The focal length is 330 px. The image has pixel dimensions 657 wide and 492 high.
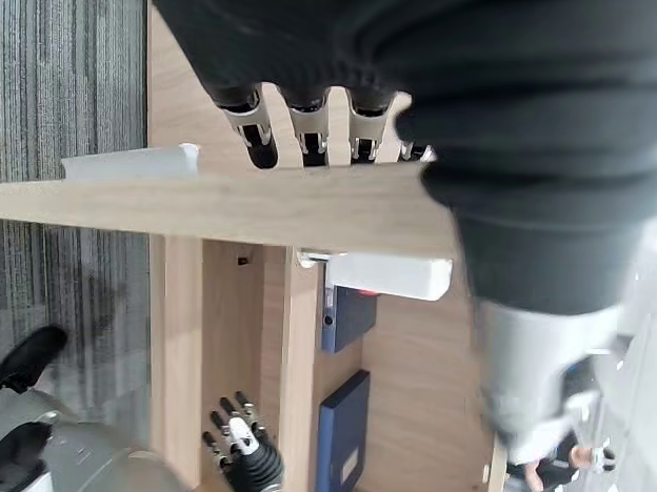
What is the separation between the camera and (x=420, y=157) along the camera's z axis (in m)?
0.137

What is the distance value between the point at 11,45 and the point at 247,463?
2.587 ft

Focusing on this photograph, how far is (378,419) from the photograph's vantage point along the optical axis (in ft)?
2.869

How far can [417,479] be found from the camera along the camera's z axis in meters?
0.829

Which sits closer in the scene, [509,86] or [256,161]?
[509,86]

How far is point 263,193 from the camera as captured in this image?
0.405 ft

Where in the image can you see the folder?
[347,439]

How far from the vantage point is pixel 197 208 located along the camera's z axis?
0.148 meters

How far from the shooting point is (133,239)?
0.797m

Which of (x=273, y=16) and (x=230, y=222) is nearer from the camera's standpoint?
(x=273, y=16)

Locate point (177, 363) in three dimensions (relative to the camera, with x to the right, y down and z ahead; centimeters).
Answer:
(-37.6, 29.4, 82.3)

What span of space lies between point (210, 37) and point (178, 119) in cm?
72.1

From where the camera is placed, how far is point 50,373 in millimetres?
663

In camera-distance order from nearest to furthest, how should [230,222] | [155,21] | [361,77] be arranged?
[361,77] → [230,222] → [155,21]

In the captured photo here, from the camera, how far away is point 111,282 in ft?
2.488

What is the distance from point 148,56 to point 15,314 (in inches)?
22.81

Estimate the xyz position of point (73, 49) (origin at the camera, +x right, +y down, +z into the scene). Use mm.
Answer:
(-494, -380, 674)

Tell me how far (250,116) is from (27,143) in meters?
0.720
